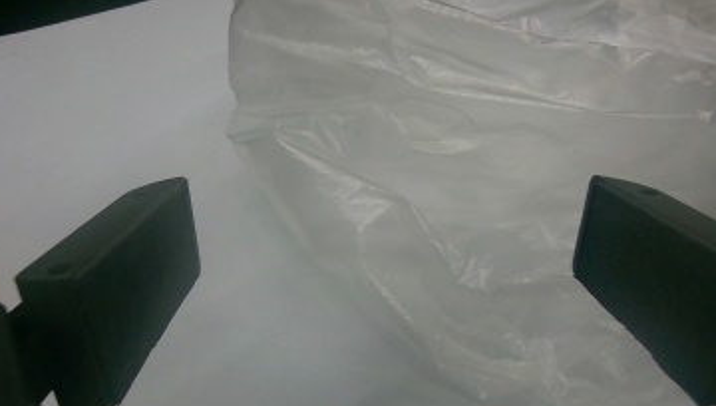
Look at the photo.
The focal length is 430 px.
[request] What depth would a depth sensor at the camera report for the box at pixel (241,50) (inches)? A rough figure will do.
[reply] box not visible
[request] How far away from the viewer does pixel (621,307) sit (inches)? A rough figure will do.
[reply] 3 inches
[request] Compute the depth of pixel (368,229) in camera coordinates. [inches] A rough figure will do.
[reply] 5 inches
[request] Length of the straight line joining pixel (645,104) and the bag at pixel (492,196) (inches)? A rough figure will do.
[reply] 2 inches
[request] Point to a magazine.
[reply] magazine not found
